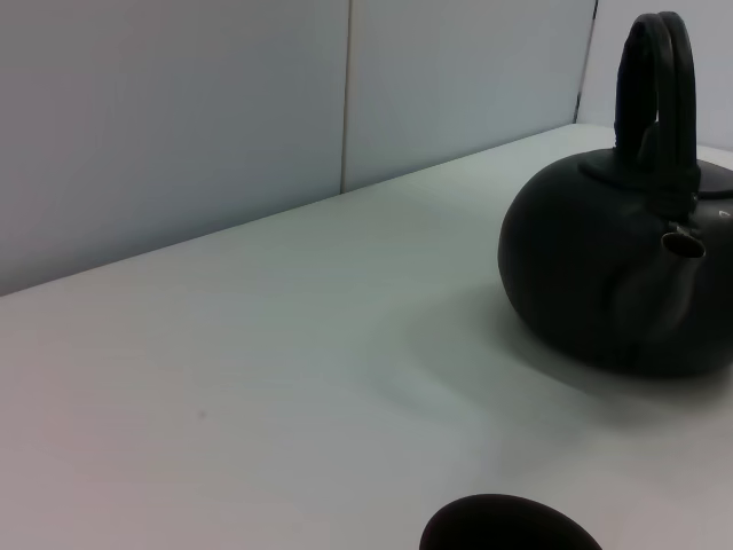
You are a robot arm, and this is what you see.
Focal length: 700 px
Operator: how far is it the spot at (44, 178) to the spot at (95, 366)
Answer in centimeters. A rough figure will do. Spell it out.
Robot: Twelve centimetres.
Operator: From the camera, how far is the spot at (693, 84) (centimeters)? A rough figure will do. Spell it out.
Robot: Twenty-eight centimetres.
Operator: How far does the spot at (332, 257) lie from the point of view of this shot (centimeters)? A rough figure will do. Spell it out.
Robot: Forty-four centimetres.
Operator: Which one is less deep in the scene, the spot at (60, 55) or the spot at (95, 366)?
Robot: The spot at (95, 366).
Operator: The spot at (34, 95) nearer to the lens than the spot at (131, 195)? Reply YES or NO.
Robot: YES.
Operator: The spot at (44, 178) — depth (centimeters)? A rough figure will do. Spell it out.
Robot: Thirty-eight centimetres.
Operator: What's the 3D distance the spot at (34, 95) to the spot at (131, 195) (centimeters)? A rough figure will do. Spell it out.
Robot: Eight centimetres.
